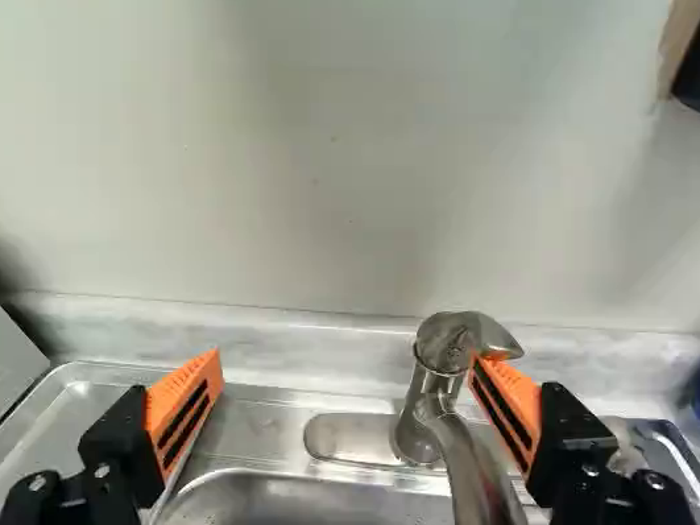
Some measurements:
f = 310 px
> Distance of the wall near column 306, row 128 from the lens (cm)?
I'd say 25.3 cm.
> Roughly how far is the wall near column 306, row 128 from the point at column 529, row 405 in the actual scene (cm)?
The distance is about 23.5 cm.
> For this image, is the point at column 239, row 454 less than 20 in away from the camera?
yes
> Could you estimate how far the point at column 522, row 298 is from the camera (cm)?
33.1 cm.
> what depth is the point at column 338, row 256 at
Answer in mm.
Approximately 320 mm.
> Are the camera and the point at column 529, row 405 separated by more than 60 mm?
yes
